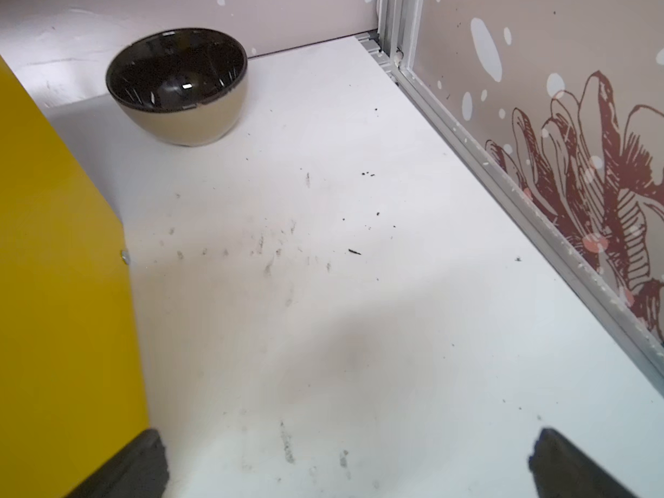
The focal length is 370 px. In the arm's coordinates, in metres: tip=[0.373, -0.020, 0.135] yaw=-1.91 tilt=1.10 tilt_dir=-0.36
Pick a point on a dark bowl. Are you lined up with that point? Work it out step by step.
Dark bowl: pixel (176, 88)
Going straight down, the gripper lands at: (342, 492)
Error right in the image: about -0.160 m
Error up in the image: about 0.295 m
Image right, in the arm's axes = (cos(yaw), sin(yaw)) = (cos(-1.91), sin(-1.91)) = (-0.333, -0.943)
Image up, in the arm's axes = (-sin(yaw), cos(yaw)) = (0.943, -0.333)
Move = error right * image right + error up * image up = -0.160 * (-0.333, -0.943) + 0.295 * (0.943, -0.333) = (0.331, 0.053) m
New position = tip + move = (0.373, -0.020) + (0.331, 0.053) = (0.704, 0.033) m
Length of the move = sqrt(0.331^2 + 0.053^2) = 0.335 m
Lined up (within 0.02 m)? 0.335 >= 0.02, so no
